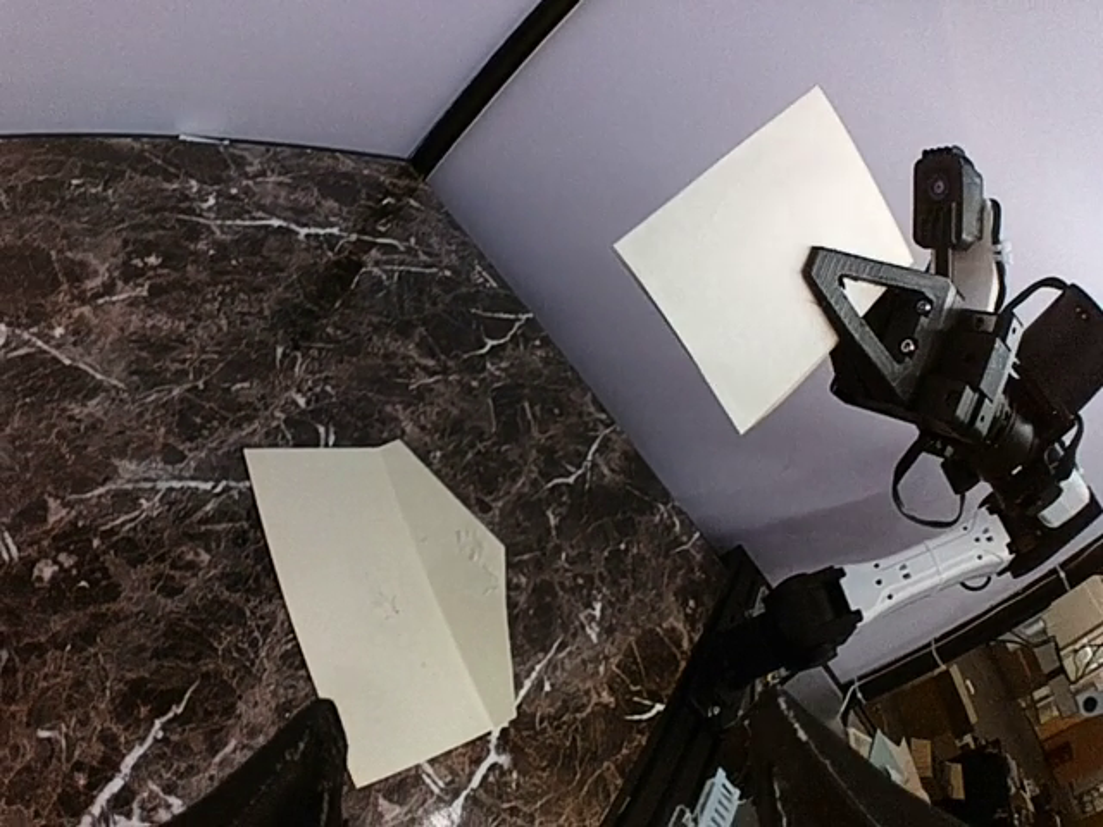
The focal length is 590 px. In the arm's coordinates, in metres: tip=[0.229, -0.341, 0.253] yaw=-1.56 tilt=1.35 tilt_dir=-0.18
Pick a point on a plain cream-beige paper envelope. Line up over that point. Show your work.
Plain cream-beige paper envelope: pixel (388, 569)
Going straight down, the gripper lands at: (223, 818)
Error right in the image ~ 0.063 m
Error up in the image ~ 0.185 m
Image right, in the arm's axes = (cos(yaw), sin(yaw)) = (cos(-1.56), sin(-1.56)) = (0.011, -1.000)
Image up, in the arm's axes = (-sin(yaw), cos(yaw)) = (1.000, 0.011)
Move = error right * image right + error up * image up = 0.063 * (0.011, -1.000) + 0.185 * (1.000, 0.011) = (0.186, -0.061) m
New position = tip + move = (0.229, -0.341) + (0.186, -0.061) = (0.415, -0.402) m
Length of the move = sqrt(0.186**2 + (-0.061)**2) = 0.196 m
Lined up before moving (within 0.02 m)? 0.196 >= 0.02, so no
